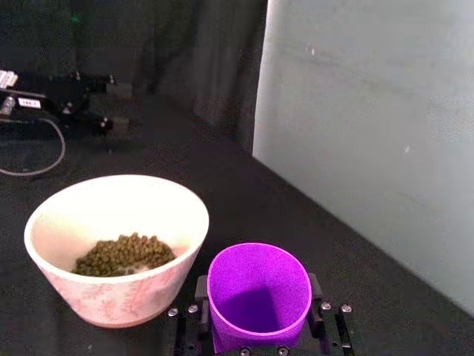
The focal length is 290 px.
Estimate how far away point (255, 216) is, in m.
0.391
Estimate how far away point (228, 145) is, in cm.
57.9
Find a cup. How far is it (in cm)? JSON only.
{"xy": [257, 291], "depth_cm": 16.5}
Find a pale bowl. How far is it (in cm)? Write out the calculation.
Pixel: (45, 222)
Edge pixels: (60, 294), (182, 185)
Apparent span = sqrt((182 - 60)^2 + (294 - 185)^2) = 164 px
Real span ≈ 12.9 cm
Distance = focal length * real span / apparent span = 290 * 12.9 / 164 = 22.8 cm
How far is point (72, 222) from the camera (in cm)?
25.2
